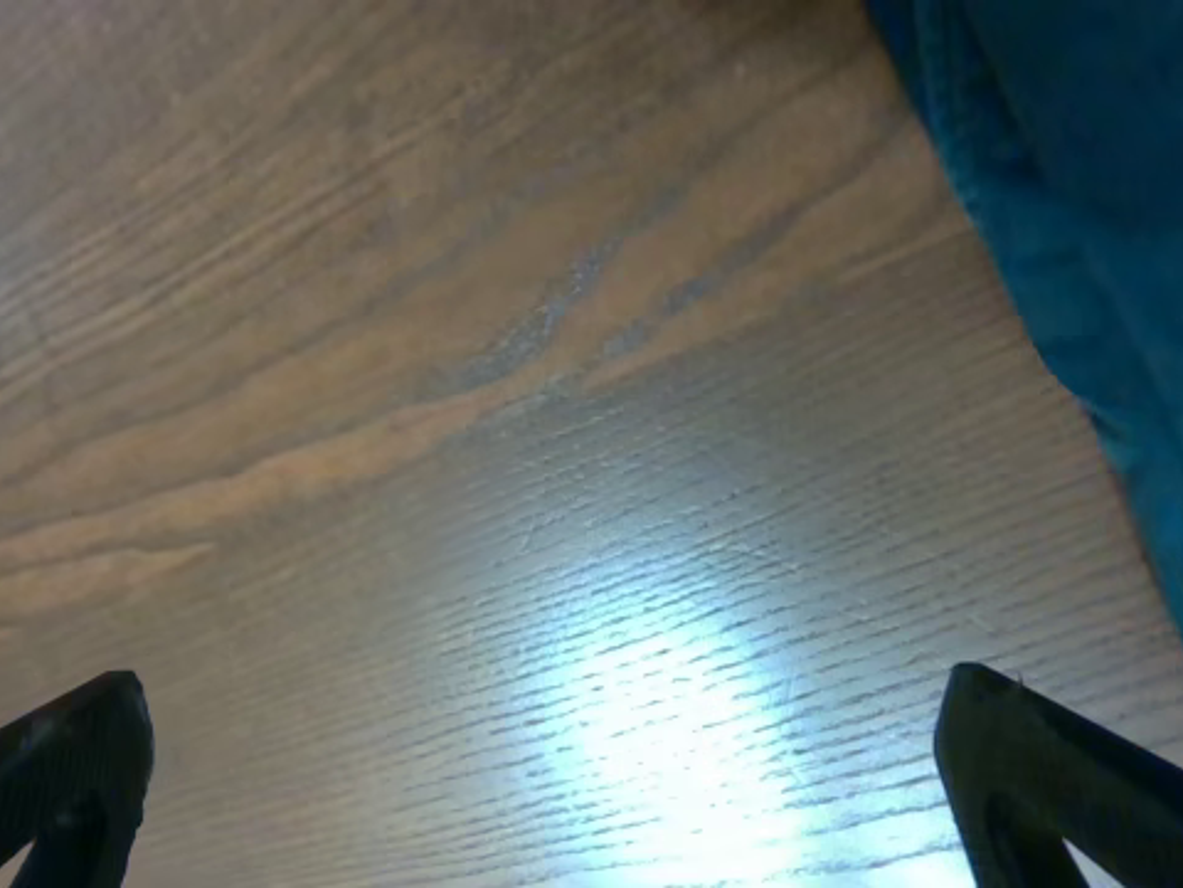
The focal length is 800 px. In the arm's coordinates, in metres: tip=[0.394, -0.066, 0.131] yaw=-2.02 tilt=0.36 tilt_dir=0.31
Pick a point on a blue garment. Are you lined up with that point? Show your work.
Blue garment: pixel (1127, 119)
Going straight down, the gripper lands at: (664, 483)
Offset right in the image ≈ 0.098 m
Offset up in the image ≈ 0.091 m
Image right, in the arm's axes = (cos(yaw), sin(yaw)) = (cos(-2.02), sin(-2.02)) = (-0.434, -0.901)
Image up, in the arm's axes = (-sin(yaw), cos(yaw)) = (0.901, -0.434)
Move = offset right * image right + offset up * image up = 0.098 * (-0.434, -0.901) + 0.091 * (0.901, -0.434) = (0.039, -0.128) m
Goal = tip + move = (0.394, -0.066) + (0.039, -0.128) = (0.433, -0.194) m
Distance to move = sqrt(0.039^2 + (-0.128)^2) = 0.134 m
Lined up (within 0.02 m)? 0.134 >= 0.02, so no
